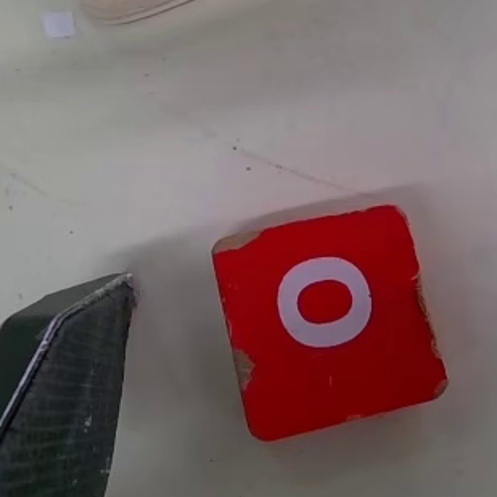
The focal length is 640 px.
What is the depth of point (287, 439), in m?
0.097
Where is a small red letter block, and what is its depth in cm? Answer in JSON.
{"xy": [332, 338], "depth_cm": 9.2}
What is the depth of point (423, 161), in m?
0.109
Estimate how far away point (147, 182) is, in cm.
10.6
